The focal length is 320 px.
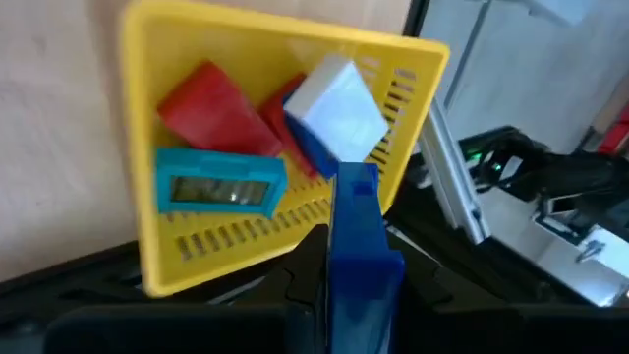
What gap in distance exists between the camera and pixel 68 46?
113mm

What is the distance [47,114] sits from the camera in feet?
0.39

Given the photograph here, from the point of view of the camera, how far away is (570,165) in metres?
0.36

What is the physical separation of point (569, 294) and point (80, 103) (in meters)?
0.27

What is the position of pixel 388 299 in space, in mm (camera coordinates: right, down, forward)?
(15, 25, 67)

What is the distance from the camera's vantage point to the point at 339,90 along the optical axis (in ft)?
0.47

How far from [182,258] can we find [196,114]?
0.204 feet

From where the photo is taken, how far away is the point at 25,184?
0.414ft

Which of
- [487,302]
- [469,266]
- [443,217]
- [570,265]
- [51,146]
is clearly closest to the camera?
[487,302]

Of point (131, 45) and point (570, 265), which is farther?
point (570, 265)

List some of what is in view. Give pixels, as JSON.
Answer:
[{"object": "blue block", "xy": [356, 246]}]

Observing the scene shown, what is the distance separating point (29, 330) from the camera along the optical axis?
0.447 ft

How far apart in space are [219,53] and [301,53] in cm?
4.6

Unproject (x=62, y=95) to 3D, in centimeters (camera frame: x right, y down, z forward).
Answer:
(-9.6, -3.2, 11.9)

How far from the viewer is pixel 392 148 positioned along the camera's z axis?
19.3cm

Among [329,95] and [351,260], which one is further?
[329,95]

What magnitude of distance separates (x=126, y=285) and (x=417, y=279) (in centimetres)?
15.4

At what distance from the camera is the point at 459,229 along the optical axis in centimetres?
21.8
